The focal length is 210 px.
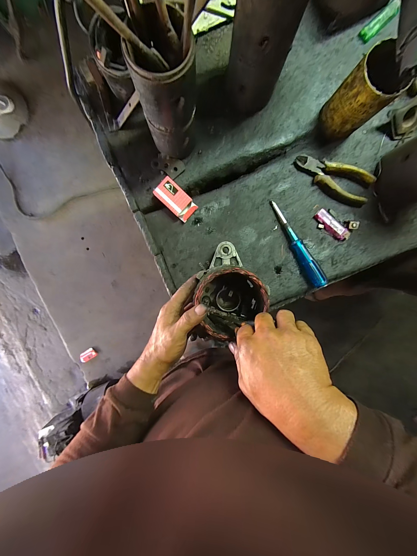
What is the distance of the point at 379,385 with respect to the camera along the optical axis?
120.3 centimetres

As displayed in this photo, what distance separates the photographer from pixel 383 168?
15.56 inches

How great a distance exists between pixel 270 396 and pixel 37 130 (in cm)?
176.3

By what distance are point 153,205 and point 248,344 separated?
0.32m

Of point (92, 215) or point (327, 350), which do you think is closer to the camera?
point (92, 215)

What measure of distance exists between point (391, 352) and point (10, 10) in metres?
2.60

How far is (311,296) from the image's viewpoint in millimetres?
1178

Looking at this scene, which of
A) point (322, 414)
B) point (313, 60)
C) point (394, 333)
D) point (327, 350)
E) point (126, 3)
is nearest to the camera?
point (322, 414)

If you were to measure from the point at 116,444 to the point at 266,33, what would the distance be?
571 mm

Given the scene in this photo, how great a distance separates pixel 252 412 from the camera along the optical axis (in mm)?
226

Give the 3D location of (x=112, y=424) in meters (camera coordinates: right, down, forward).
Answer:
(-0.130, 0.197, 0.282)

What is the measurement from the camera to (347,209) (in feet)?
1.39

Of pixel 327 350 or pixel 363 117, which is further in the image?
pixel 327 350

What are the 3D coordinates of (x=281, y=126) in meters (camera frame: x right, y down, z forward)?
(0.140, -0.291, 0.402)

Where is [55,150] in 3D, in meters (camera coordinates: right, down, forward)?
(-0.900, -0.753, 1.232)

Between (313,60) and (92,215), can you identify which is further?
(92,215)

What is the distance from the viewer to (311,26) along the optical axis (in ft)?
1.26

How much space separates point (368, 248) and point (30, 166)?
1707mm

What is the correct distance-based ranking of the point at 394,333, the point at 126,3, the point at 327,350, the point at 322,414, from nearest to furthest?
the point at 322,414, the point at 126,3, the point at 394,333, the point at 327,350

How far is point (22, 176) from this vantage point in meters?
1.24

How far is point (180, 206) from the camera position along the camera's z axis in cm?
39.4

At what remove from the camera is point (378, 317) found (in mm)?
1198

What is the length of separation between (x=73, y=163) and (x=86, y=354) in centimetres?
114.6
